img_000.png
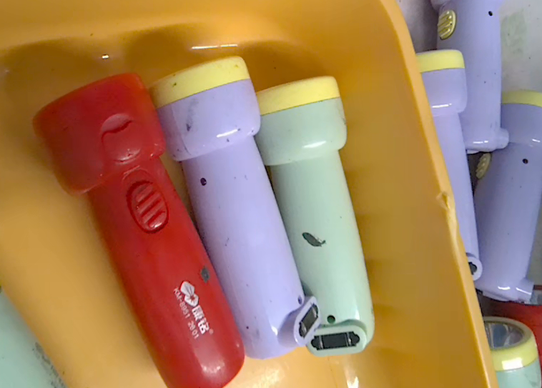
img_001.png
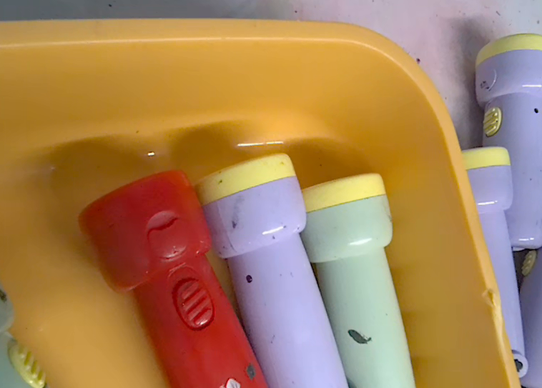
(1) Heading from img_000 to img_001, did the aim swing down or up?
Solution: up
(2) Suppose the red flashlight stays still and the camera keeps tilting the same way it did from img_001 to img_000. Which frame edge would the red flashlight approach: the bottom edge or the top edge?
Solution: the top edge
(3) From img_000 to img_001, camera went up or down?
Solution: up
